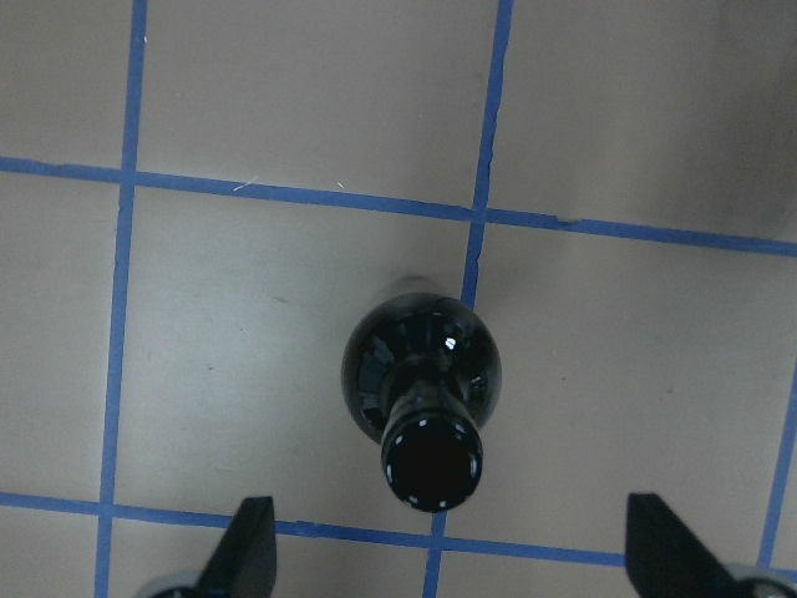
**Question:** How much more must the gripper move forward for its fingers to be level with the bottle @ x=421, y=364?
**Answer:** 0.062 meters forward.

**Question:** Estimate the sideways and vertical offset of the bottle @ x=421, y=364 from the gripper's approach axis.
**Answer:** 0.005 meters left, then 0.027 meters up.

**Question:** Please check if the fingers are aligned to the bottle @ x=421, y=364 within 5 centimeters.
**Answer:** Yes.

